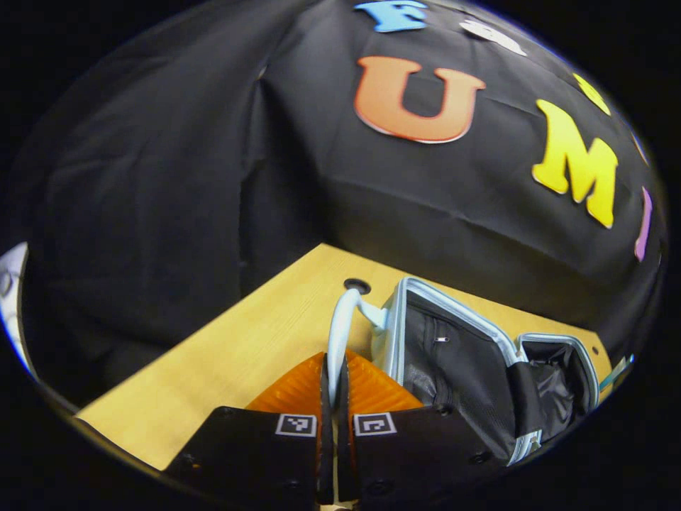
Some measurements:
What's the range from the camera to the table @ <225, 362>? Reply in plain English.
In this image, the depth of the table @ <225, 362> is roughly 0.182 metres.

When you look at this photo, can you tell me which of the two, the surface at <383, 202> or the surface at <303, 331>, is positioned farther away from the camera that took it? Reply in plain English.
Comparing the surface at <383, 202> with the surface at <303, 331>, the object at greater depth is the surface at <383, 202>.

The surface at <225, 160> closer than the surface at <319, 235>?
Yes

